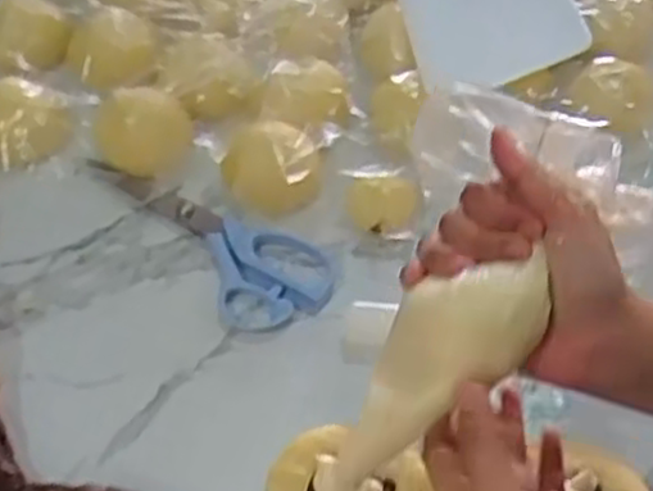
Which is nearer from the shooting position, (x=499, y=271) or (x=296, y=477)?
(x=499, y=271)

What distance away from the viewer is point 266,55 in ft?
2.109

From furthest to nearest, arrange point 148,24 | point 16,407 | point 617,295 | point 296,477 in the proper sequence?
point 148,24, point 16,407, point 296,477, point 617,295

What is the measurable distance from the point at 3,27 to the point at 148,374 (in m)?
0.298

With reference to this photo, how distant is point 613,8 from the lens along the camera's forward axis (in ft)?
2.166

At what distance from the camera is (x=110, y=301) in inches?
23.20

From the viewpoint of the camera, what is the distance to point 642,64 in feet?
2.152

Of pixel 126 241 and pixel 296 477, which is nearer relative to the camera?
pixel 296 477

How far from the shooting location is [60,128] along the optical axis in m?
0.637

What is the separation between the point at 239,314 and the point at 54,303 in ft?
0.379

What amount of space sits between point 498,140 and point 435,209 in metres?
0.185

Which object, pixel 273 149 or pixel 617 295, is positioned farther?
pixel 273 149

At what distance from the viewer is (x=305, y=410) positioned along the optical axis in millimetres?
537

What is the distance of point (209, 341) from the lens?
0.562 meters

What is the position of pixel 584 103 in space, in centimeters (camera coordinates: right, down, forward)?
(17.5, -9.7, 62.1)

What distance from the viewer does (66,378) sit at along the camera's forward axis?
0.554 m

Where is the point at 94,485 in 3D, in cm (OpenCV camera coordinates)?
(-12.2, 12.7, 50.1)

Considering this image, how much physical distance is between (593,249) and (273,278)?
0.815ft

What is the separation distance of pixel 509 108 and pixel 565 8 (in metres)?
0.307

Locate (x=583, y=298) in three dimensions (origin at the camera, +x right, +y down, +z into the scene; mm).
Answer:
(104, 21, 368)

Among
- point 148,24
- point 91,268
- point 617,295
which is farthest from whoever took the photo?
point 148,24

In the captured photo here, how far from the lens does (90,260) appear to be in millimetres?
607

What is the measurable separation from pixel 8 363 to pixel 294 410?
0.172m
